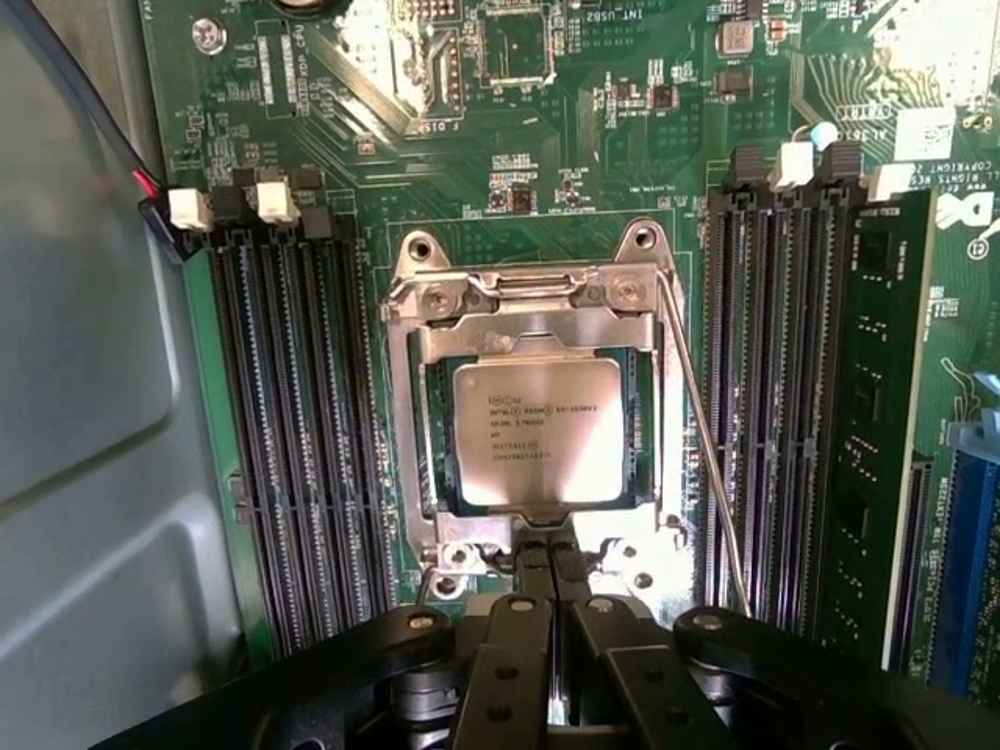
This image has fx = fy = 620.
From this photo, how wide is the cpu? Answer in cm. Just the number.
Answer:
4.4
Tell me the distance from the viewpoint to the thin metal lever. Answer in cm. Just the number.
Answer:
16.3
Could you estimate how far the cpu is from the camera? Answer in cm. Just the number.
Answer:
15.8
